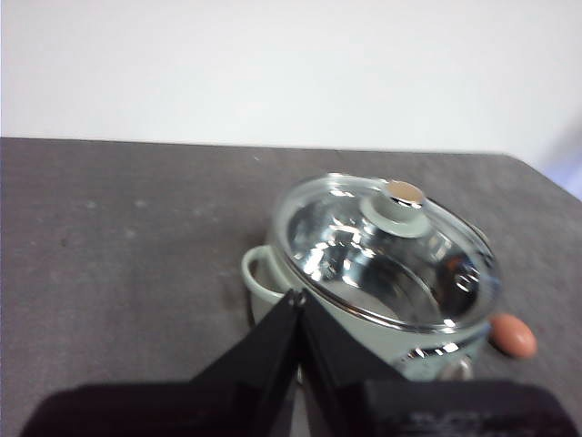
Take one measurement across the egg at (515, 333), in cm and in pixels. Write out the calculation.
True size ≈ 4.5 cm
Endpoints: (499, 350), (525, 324)
Apparent size = √((525 − 499)² + (350 − 324)²) = 37 px
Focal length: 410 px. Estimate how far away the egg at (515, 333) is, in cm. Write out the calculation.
Depth = focal length × true size ÷ apparent size = 410 × 4.5 ÷ 37 = 49.9 cm
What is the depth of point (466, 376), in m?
0.36
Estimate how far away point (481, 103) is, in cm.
101.1
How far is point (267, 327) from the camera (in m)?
0.10
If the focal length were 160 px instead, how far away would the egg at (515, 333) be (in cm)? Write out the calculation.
Depth = focal length × true size ÷ apparent size = 160 × 4.5 ÷ 37 = 19.5 cm
